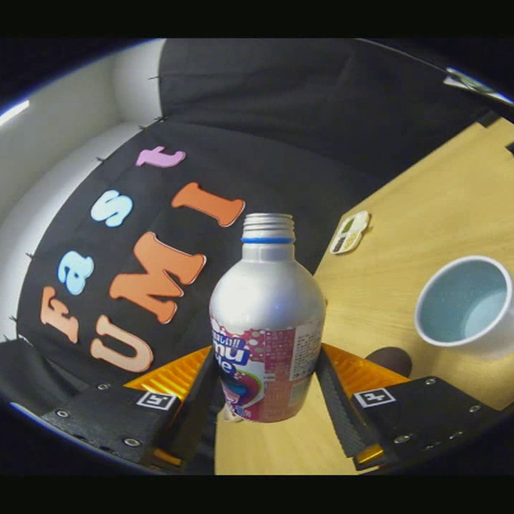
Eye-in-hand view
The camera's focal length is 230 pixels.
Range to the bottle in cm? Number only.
10.0

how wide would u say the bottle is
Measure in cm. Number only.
5.7

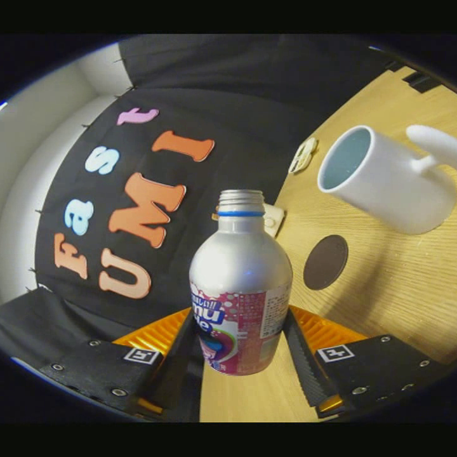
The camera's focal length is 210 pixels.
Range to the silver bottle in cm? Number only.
10.0

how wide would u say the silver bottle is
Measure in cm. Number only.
5.7

